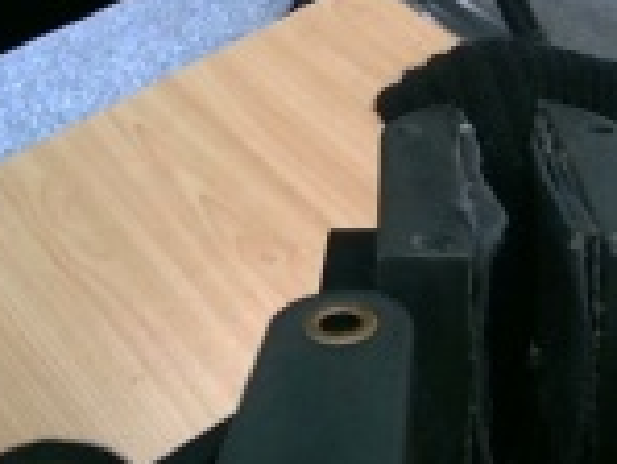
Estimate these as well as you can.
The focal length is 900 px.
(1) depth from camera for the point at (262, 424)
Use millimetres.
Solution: 62 millimetres
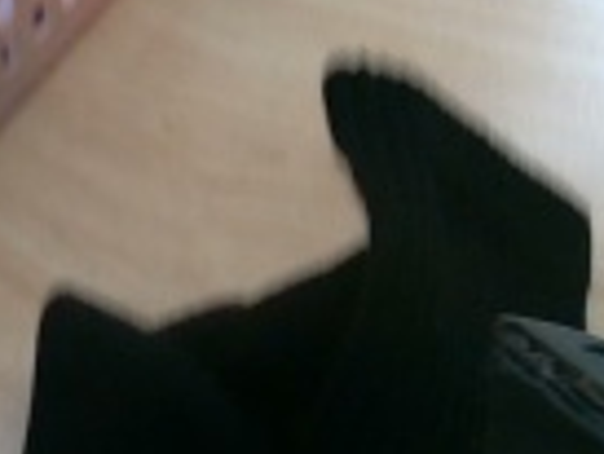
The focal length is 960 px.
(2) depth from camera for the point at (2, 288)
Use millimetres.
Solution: 231 millimetres
